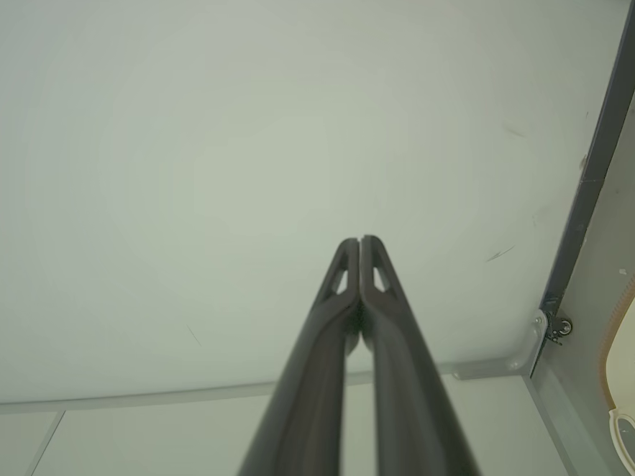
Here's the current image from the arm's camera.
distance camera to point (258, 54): 47.5 cm
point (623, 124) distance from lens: 52.7 cm
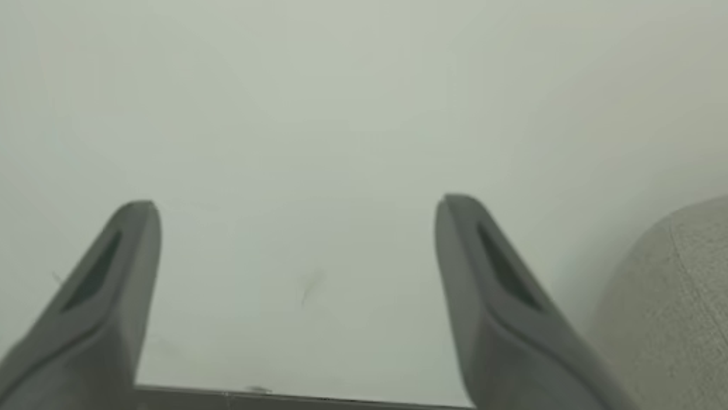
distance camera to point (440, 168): 59.3 cm
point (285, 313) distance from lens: 68.6 cm
